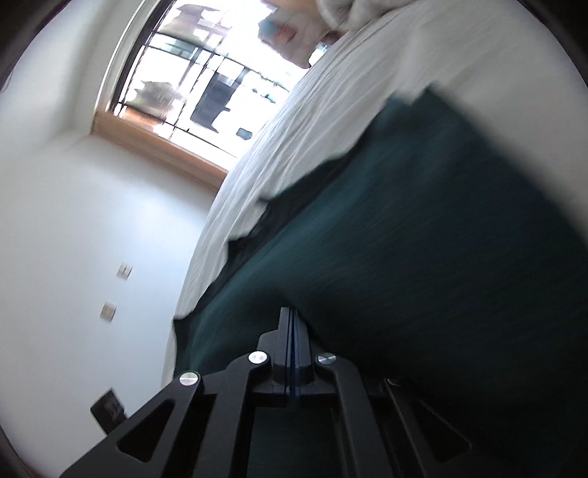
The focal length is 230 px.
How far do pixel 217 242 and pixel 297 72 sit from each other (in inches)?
80.86

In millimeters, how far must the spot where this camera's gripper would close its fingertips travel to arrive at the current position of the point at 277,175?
313

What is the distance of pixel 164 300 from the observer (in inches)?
54.21

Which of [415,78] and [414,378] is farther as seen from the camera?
[415,78]

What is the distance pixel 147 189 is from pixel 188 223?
57.6 cm

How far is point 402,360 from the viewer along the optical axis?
7.0 cm

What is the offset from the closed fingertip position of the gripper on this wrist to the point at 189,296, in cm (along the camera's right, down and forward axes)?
(-32.0, 9.0, 49.3)

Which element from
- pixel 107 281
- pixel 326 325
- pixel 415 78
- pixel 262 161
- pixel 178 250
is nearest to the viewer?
pixel 326 325

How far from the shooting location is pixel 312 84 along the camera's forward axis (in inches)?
23.31

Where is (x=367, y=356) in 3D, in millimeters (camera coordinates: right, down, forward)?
(29, 41, 81)

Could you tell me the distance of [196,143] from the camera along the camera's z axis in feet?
6.894

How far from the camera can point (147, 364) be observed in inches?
41.43

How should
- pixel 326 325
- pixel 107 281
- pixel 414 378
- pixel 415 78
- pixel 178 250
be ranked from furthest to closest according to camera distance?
pixel 178 250, pixel 107 281, pixel 415 78, pixel 326 325, pixel 414 378

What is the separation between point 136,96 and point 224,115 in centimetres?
129.2

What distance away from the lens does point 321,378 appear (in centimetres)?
7.0

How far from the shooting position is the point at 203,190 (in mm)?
2214

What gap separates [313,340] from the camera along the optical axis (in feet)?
0.294

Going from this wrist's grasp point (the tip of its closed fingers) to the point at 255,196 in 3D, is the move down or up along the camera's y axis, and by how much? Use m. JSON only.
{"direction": "up", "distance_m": 0.154}

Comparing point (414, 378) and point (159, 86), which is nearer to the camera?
point (414, 378)

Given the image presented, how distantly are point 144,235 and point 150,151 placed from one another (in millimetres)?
1072

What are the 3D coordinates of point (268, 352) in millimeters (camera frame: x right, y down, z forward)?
(-10, 38, 81)

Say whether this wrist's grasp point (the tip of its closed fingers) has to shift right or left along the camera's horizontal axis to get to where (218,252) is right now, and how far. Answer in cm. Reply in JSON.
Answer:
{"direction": "left", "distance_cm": 18.7}

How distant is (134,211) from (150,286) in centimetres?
73.5

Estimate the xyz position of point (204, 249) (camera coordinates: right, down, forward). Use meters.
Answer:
(-0.309, -0.016, 0.726)

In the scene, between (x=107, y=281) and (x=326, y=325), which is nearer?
(x=326, y=325)

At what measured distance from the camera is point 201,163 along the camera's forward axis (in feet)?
6.756
